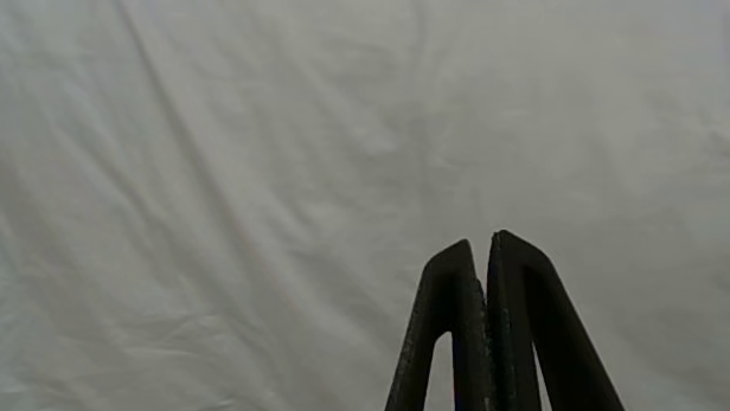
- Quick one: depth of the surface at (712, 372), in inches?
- 18.4 in
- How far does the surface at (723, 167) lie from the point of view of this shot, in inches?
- 17.3 in
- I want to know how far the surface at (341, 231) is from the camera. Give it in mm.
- 488 mm
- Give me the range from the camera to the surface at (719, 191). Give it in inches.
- 17.3 in
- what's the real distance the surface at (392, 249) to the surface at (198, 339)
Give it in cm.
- 14.6 cm
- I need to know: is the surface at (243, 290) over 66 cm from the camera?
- nope
